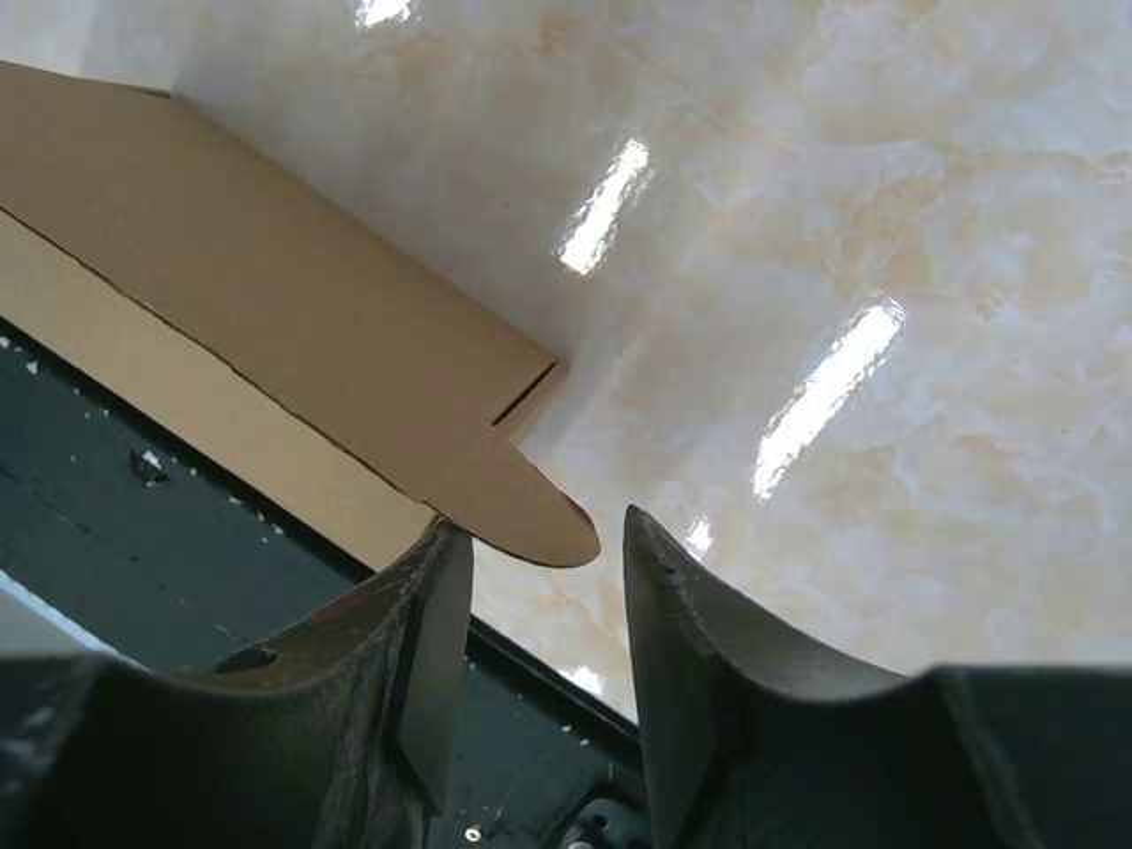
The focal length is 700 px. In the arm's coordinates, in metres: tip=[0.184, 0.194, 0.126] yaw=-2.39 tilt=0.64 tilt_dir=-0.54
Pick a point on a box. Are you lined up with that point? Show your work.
Box: at (321, 361)
Going straight down, the gripper lands at: (548, 524)
Offset right in the picture: about -0.049 m
Offset up in the picture: about 0.034 m
Picture right, in the arm's axes = (cos(yaw), sin(yaw)) = (cos(-2.39), sin(-2.39)) = (-0.731, -0.683)
Picture up, in the arm's axes = (-sin(yaw), cos(yaw)) = (0.683, -0.731)
Move = offset right * picture right + offset up * picture up = -0.049 * (-0.731, -0.683) + 0.034 * (0.683, -0.731) = (0.059, 0.009) m
Target = tip + move = (0.184, 0.194) + (0.059, 0.009) = (0.243, 0.203) m
Distance to move = sqrt(0.059^2 + 0.009^2) = 0.060 m
Lined up (within 0.02 m)? 0.060 >= 0.02, so no
